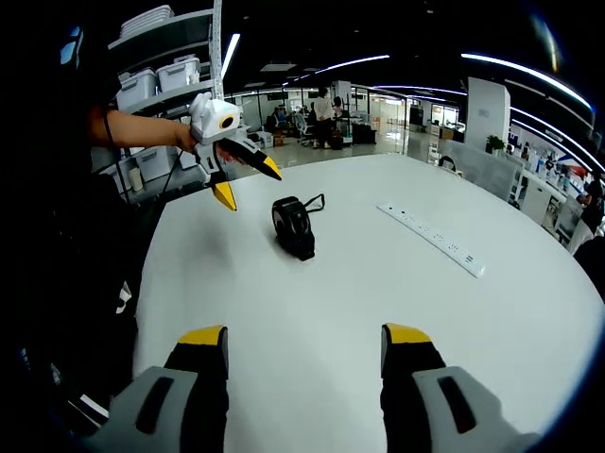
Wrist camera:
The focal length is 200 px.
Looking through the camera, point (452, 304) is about 22.5 cm away.
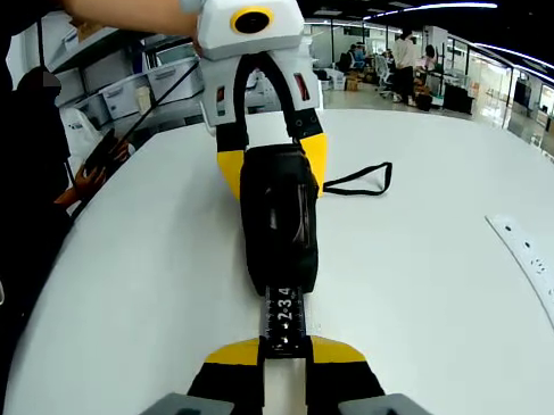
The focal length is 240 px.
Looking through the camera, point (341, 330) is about 13.6 cm away.
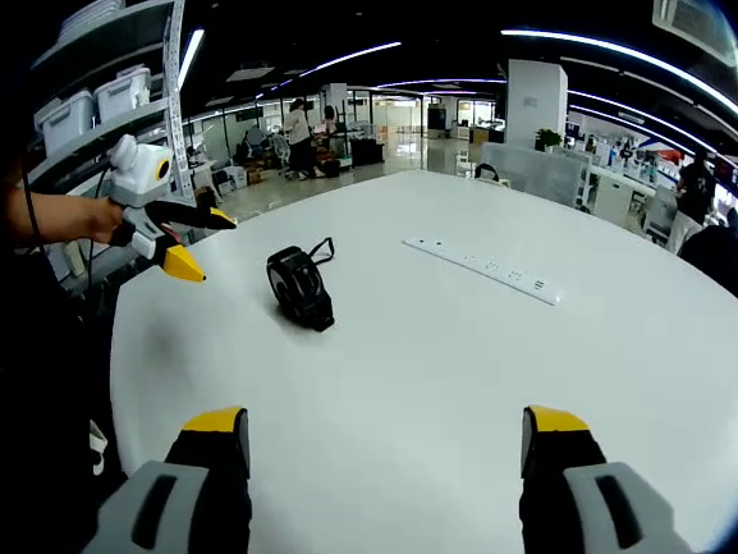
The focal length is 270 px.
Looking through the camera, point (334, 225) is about 59.9 cm away.
